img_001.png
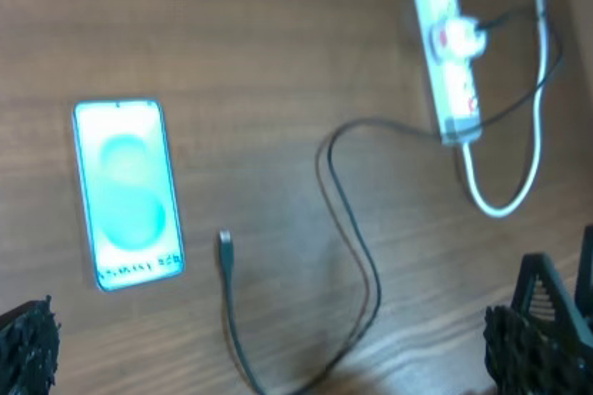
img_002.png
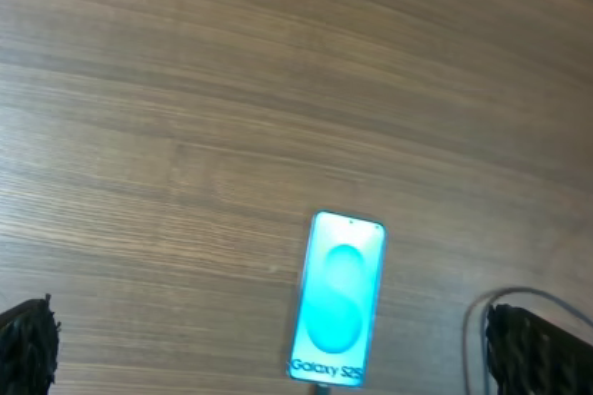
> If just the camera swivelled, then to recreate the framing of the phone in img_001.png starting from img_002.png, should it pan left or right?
Right.
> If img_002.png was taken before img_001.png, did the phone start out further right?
Yes.
